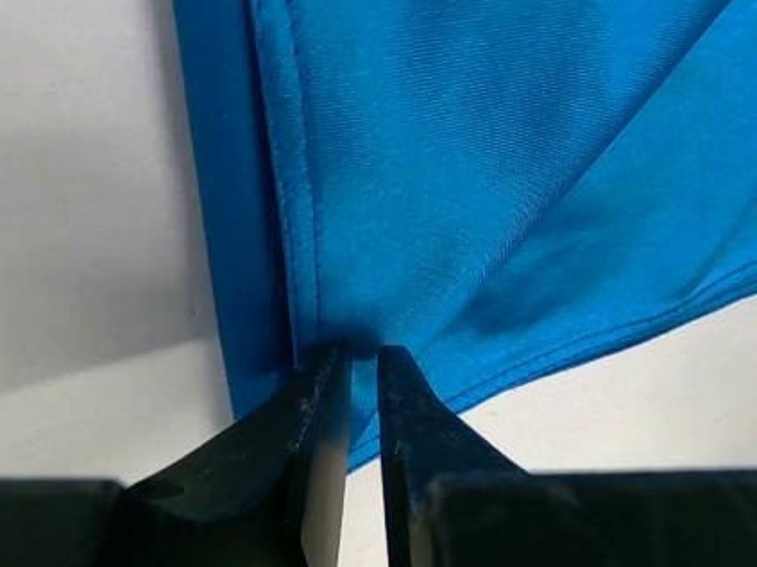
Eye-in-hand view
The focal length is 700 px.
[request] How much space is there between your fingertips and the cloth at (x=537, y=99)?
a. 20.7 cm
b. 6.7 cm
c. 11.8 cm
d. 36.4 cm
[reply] b
